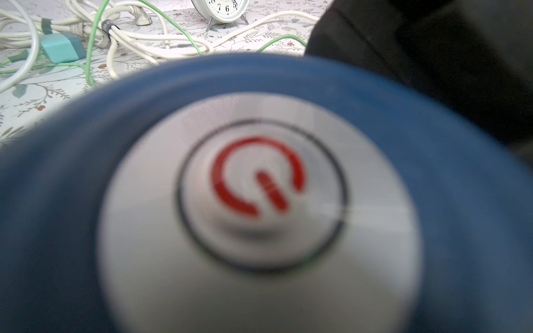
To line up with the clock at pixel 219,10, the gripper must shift left.
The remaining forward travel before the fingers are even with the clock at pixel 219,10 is 36 centimeters.
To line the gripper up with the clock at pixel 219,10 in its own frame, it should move 6 centimeters left and 17 centimeters up.
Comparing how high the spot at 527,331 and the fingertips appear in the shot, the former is lower.
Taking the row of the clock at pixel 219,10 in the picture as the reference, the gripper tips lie below it.
